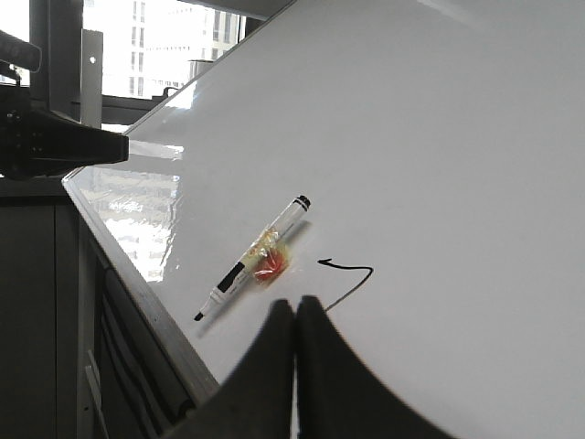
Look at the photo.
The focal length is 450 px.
Between the surface at x=371, y=58 and the surface at x=150, y=177, what's closest to the camera?
Options: the surface at x=371, y=58 | the surface at x=150, y=177
the surface at x=371, y=58
From this vantage point, how far off is the surface at x=382, y=330?
Options: 11.6 in | 5.7 in
11.6 in
Is the surface at x=254, y=252 or is the surface at x=43, y=334 the farther one from the camera?
Options: the surface at x=254, y=252 | the surface at x=43, y=334
the surface at x=43, y=334
How much distance separates the camera from the marker at x=255, y=255?
Options: 15.1 in | 10.2 in
15.1 in
